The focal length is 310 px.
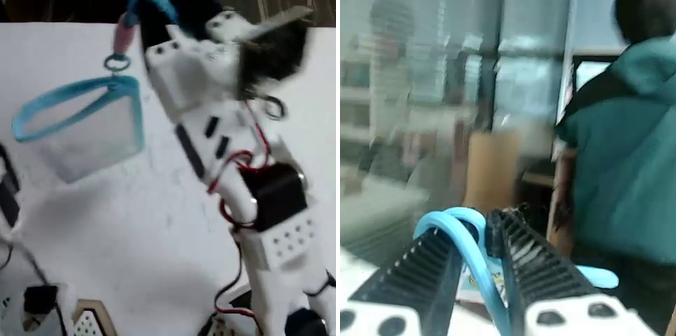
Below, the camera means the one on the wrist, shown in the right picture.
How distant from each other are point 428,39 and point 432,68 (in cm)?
8.9

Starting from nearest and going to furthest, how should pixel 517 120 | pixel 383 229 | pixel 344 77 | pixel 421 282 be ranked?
pixel 421 282 → pixel 344 77 → pixel 383 229 → pixel 517 120

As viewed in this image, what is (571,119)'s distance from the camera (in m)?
1.01

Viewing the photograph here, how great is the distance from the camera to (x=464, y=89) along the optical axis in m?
1.21

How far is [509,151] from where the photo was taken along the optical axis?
159.6 centimetres

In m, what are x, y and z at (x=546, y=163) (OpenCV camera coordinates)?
(0.242, -0.024, 2.004)

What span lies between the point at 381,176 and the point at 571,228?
0.74 metres

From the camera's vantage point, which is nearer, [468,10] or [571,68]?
[468,10]

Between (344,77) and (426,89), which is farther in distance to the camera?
(426,89)

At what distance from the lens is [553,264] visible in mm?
98

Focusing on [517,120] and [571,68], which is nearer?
[517,120]

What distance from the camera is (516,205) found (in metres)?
1.80

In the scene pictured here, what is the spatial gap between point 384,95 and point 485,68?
0.52 meters

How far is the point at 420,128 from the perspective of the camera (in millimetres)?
1060

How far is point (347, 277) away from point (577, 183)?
27.46 inches

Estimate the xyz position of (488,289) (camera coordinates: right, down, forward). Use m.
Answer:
(-0.006, 0.041, 0.106)

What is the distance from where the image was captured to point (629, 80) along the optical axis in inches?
33.77

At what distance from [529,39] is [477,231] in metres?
1.61

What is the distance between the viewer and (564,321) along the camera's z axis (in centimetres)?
7.3

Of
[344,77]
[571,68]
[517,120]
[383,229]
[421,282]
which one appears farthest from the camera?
[571,68]

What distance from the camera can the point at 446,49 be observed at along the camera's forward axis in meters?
1.08

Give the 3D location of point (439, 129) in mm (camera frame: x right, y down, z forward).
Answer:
(-248, -139, 1141)

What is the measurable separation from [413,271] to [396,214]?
1.04 m
